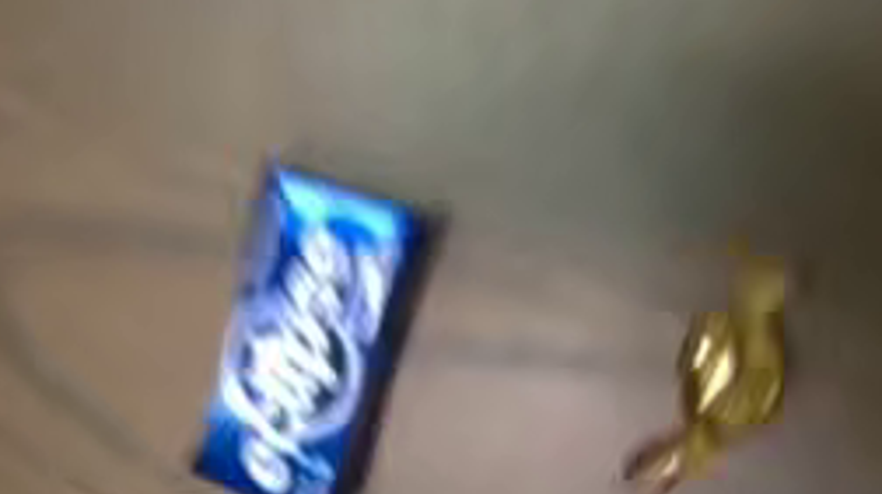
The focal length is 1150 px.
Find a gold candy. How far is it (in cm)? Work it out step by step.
Position in the image: (726, 373)
Opposite edges: (685, 479), (782, 262)
Size in the image = √((782 − 685)² + (479 − 262)²) = 238 px
True size ≈ 5.1 cm
Distance = focal length × true size ÷ size in the image = 1150 × 5.1 ÷ 238 = 24.6 cm
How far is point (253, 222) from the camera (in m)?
0.277
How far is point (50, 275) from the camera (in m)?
0.299
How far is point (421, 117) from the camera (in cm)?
26.1
